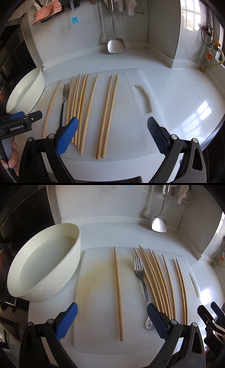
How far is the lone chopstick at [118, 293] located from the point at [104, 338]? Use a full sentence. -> In the real scene, the lone chopstick at [118, 293] and the point at [104, 338] are separated by 9.6 cm, point to point.
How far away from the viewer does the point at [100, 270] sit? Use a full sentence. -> Measured from the camera, the point at [100, 270] is 20.8 cm away.
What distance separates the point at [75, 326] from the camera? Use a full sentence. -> The depth of the point at [75, 326] is 14.1 cm.
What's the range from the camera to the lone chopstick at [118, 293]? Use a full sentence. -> In camera coordinates, the lone chopstick at [118, 293] has a depth of 17.8 cm.
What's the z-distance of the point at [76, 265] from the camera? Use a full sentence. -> The z-distance from the camera to the point at [76, 265] is 20.5 cm.
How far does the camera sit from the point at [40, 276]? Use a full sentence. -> The image puts the point at [40, 276] at a depth of 17.8 cm.
